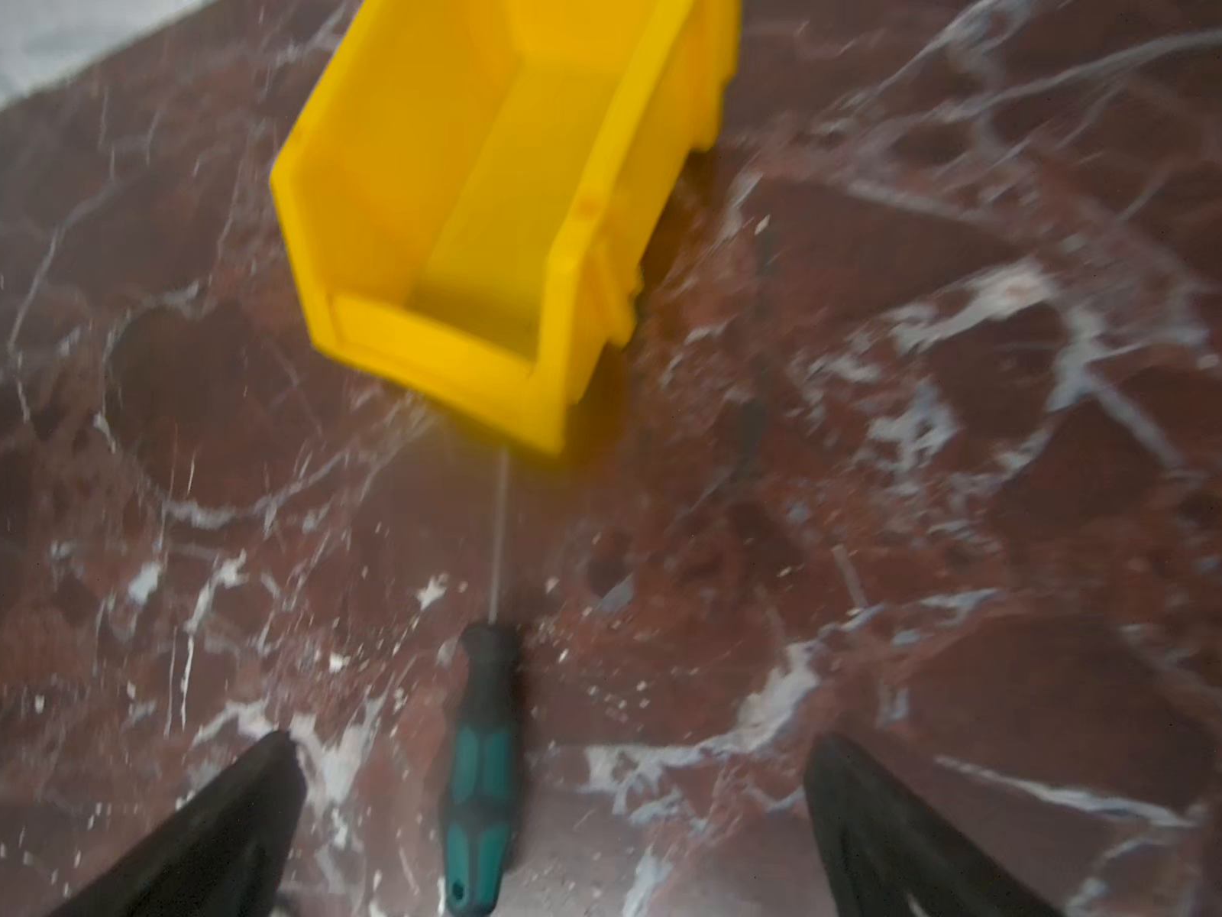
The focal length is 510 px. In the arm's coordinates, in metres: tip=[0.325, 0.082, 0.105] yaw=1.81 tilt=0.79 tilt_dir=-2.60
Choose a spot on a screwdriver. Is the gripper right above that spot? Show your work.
Screwdriver: pixel (482, 794)
Where the gripper would land: (631, 689)
Gap right in the picture ≈ -0.049 m
Gap up in the picture ≈ -0.030 m
Picture right, in the arm's axes = (cos(yaw), sin(yaw)) = (cos(1.81), sin(1.81)) = (-0.237, 0.972)
Picture up, in the arm's axes = (-sin(yaw), cos(yaw)) = (-0.972, -0.237)
Move = gap right × picture right + gap up × picture up = -0.049 × (-0.237, 0.972) + (-0.030) × (-0.972, -0.237) = (0.041, -0.041) m
Goal = tip + move = (0.325, 0.082) + (0.041, -0.041) = (0.366, 0.041) m
Distance to move = √(0.041² + (-0.041)²) = 0.058 m
Lined up (within 0.02 m)? 0.058 ≥ 0.02, so no
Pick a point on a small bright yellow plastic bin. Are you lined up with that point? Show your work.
Small bright yellow plastic bin: pixel (497, 131)
Where the gripper would land: (631, 689)
Gap right in the picture ≈ -0.058 m
Gap up in the picture ≈ 0.240 m
Picture right, in the arm's axes = (cos(yaw), sin(yaw)) = (cos(1.81), sin(1.81)) = (-0.237, 0.972)
Picture up, in the arm's axes = (-sin(yaw), cos(yaw)) = (-0.972, -0.237)
Move = gap right × picture right + gap up × picture up = -0.058 × (-0.237, 0.972) + 0.240 × (-0.972, -0.237) = (-0.220, -0.113) m
Goal = tip + move = (0.325, 0.082) + (-0.220, -0.113) = (0.105, -0.031) m
Distance to move = √((-0.220)² + (-0.113)²) = 0.247 m
Lined up (within 0.02 m)? 0.247 ≥ 0.02, so no
